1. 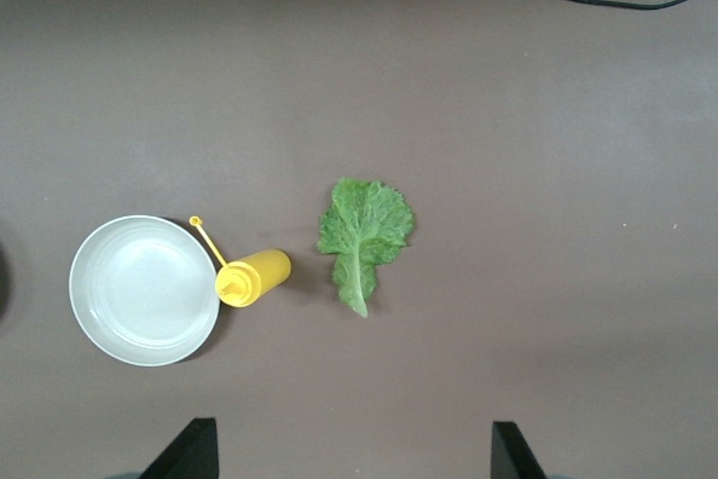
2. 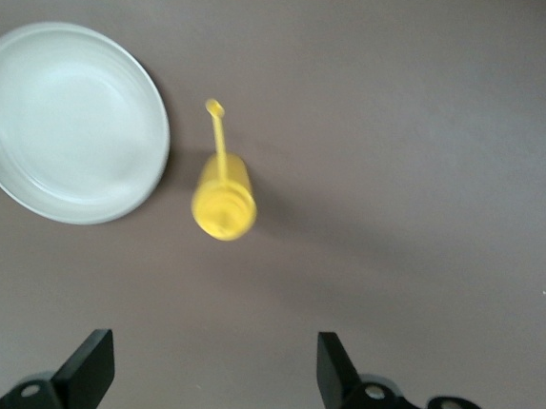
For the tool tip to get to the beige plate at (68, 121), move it 17 centimetres left, 13 centimetres up and 24 centimetres forward.
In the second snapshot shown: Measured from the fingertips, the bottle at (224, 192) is 13 centimetres away.
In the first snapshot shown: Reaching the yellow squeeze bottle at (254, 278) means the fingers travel 12 centimetres left, 1 centimetre up and 31 centimetres forward.
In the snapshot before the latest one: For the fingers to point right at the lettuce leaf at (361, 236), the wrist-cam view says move up.
